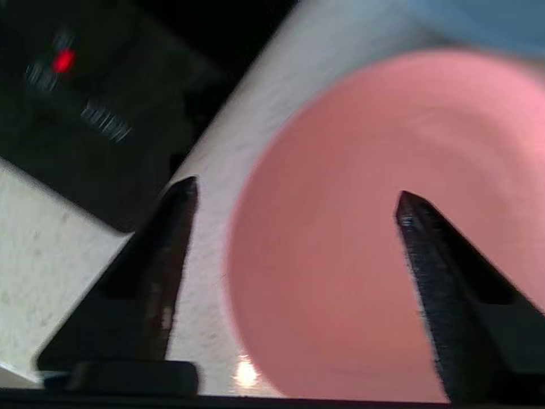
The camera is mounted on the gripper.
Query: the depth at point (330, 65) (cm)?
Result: 18.3 cm.
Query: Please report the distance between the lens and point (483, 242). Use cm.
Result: 22.0 cm from the camera.
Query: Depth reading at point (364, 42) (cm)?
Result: The camera is 18.2 cm from point (364, 42).
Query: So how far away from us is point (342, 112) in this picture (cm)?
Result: 18.5 cm, roughly.
